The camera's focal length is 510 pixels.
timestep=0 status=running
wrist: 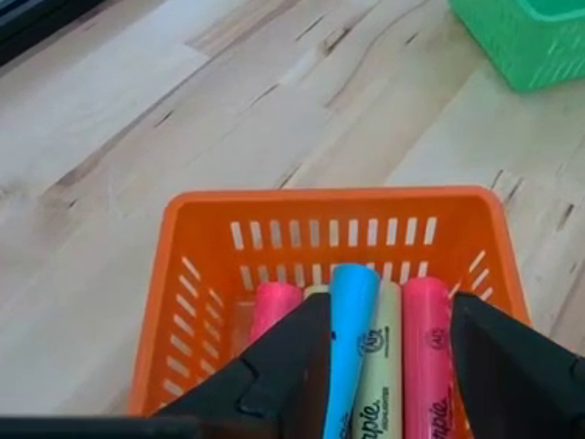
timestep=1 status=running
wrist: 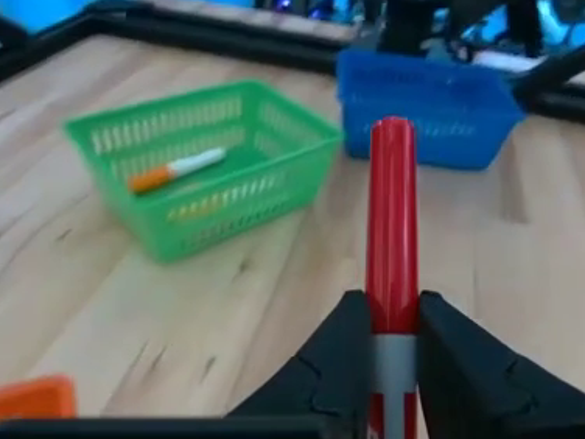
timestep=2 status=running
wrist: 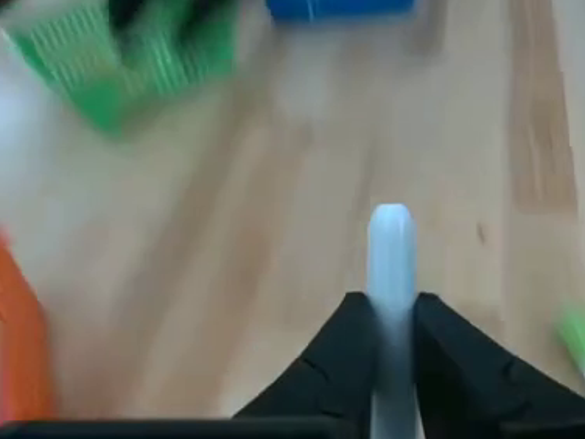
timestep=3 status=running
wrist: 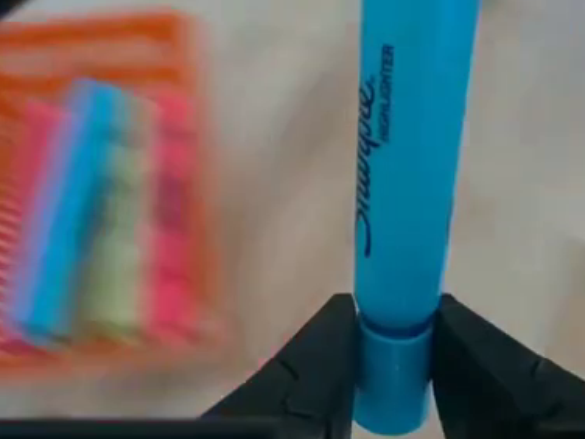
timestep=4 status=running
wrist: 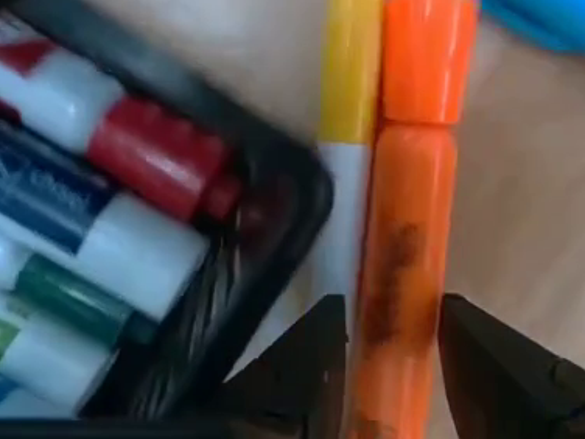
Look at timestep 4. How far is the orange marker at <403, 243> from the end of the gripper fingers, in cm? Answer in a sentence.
The fingertips are 2.0 cm from the orange marker at <403, 243>.
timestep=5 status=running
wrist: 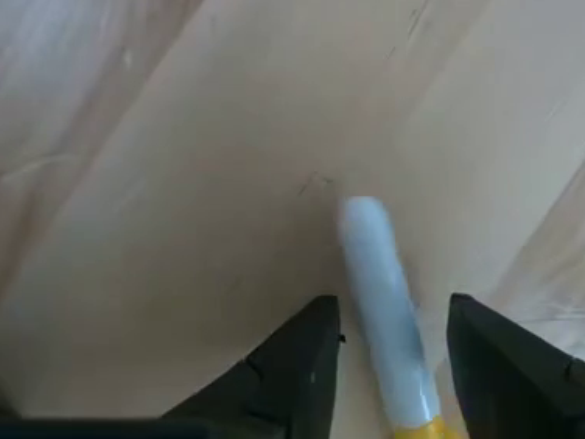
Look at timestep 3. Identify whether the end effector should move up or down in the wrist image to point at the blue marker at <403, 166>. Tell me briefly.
Up, in the camera frame.
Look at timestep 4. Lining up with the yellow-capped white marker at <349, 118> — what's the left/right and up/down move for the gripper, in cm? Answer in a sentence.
Jog 1.0 cm left and 4.2 cm up.
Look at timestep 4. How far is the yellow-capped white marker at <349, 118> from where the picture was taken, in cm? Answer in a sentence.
That's 9.9 cm.
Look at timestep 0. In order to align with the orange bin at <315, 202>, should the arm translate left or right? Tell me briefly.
Left.
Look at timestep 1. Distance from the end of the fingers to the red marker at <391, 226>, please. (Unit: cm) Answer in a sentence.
Distance is 2.1 cm.
